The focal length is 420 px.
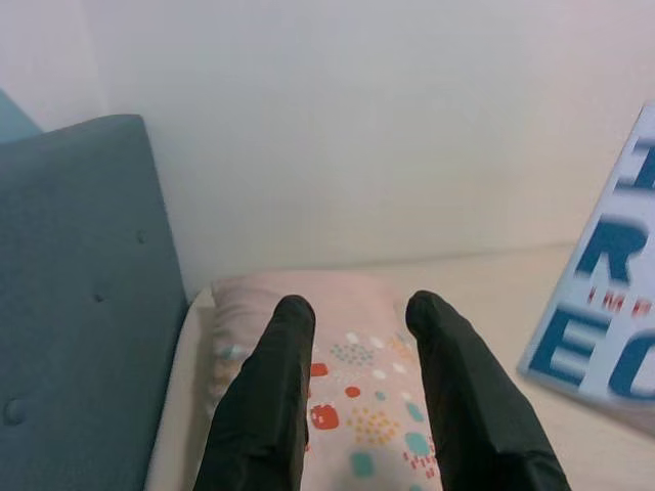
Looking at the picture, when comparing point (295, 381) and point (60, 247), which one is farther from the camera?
point (60, 247)

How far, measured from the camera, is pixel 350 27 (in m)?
0.864

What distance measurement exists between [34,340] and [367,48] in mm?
792

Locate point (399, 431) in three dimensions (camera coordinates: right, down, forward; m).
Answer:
(0.081, 0.215, 0.481)

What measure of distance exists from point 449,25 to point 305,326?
96.9cm

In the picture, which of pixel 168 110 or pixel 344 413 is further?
pixel 168 110

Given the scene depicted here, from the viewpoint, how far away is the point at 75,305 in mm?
492

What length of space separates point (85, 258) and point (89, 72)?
19.44 inches

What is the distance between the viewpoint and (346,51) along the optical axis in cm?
88.3

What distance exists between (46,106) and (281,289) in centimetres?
50.0

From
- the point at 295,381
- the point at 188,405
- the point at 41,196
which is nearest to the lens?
the point at 295,381

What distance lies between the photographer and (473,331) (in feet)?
0.277

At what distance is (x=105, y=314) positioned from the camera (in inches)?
22.38

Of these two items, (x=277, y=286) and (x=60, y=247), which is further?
(x=277, y=286)

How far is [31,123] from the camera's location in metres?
0.646

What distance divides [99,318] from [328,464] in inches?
13.69

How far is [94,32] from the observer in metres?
0.810

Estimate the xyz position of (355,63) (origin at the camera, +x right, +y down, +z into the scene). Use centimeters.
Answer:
(5.6, -39.0, 89.6)

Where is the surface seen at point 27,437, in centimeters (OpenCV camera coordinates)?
(-27.8, 17.7, 38.4)

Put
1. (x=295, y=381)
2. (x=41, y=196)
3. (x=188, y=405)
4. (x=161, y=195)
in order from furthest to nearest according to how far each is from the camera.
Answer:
(x=161, y=195), (x=188, y=405), (x=41, y=196), (x=295, y=381)

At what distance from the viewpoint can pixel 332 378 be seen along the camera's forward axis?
0.552 meters

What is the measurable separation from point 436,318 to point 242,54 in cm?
89.5

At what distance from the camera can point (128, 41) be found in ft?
2.707
